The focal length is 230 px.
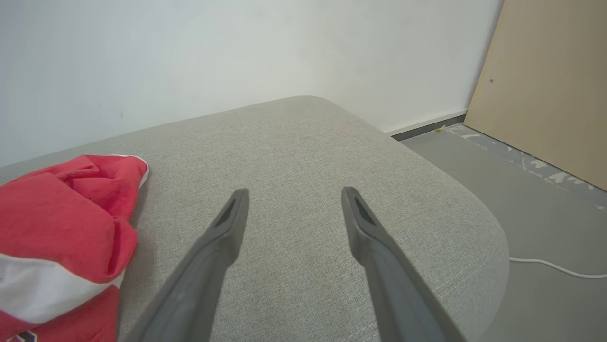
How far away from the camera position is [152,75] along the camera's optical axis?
556mm

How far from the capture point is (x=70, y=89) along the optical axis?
0.508 metres

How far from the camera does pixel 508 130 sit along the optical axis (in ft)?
3.034

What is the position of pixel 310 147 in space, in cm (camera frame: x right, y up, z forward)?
(1.0, 6.5, 35.1)

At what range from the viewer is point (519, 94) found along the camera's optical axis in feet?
2.785

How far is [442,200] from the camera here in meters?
0.268

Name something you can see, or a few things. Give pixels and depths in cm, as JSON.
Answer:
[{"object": "garment", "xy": [61, 218], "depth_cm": 16.2}, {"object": "wooden panel", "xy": [550, 85], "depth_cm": 75.3}]

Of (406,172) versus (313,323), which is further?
(406,172)

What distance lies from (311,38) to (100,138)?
2.044 ft

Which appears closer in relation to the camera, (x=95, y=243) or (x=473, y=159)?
(x=95, y=243)

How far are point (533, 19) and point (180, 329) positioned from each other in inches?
48.00

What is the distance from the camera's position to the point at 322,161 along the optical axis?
32.3cm

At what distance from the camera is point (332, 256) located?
21.5cm

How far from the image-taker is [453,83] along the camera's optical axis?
0.931 m

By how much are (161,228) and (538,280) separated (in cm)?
74.9

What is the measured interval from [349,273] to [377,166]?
165 mm

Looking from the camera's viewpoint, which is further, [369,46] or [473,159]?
[473,159]

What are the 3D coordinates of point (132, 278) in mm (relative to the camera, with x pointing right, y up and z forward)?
(-153, -79, 203)
